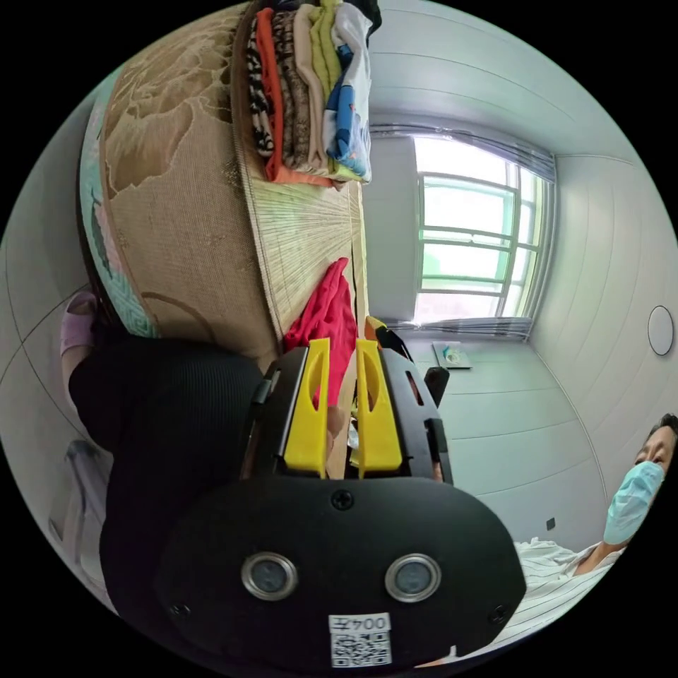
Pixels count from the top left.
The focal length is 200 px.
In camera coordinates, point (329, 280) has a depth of 53 centimeters.
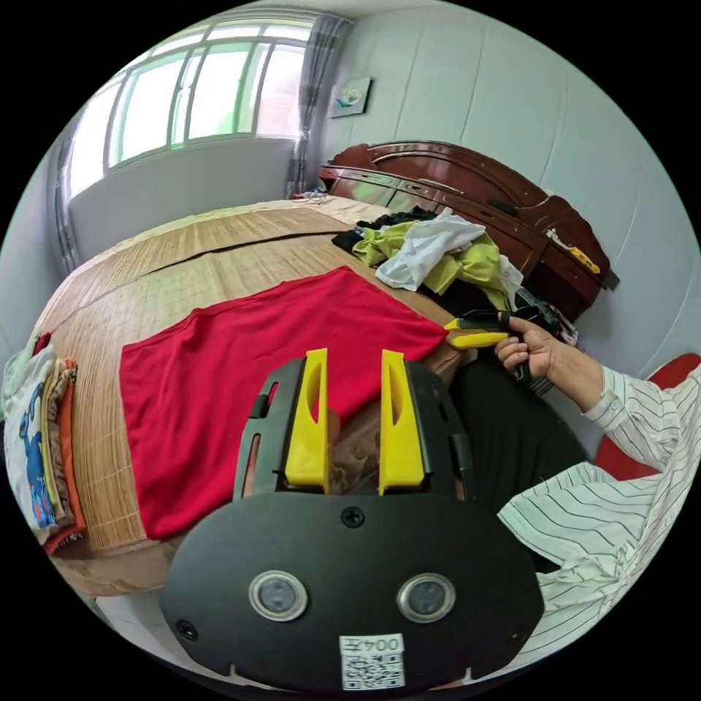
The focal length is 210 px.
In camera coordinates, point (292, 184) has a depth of 241 centimeters.
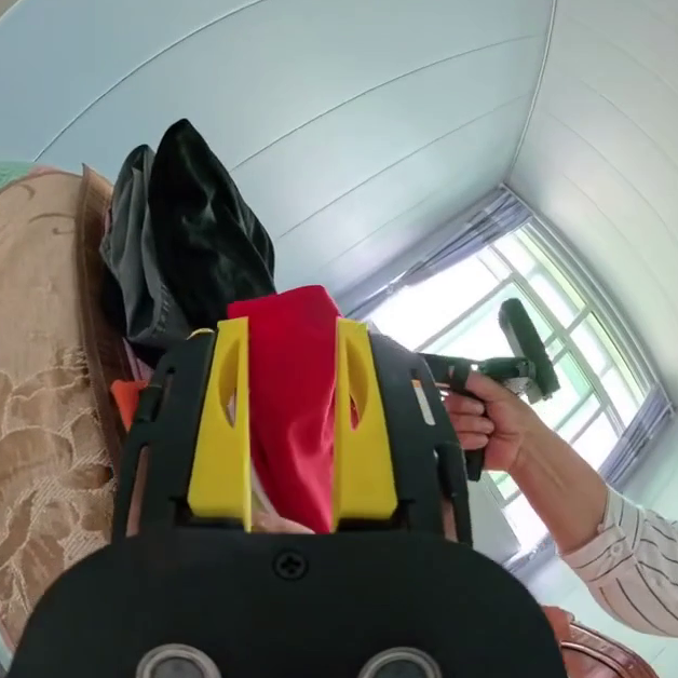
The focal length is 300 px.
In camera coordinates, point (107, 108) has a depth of 97 centimeters.
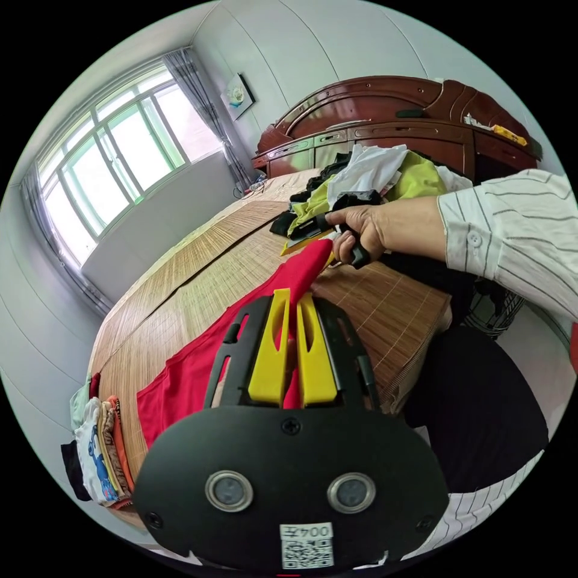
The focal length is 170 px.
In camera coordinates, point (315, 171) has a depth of 129 centimeters.
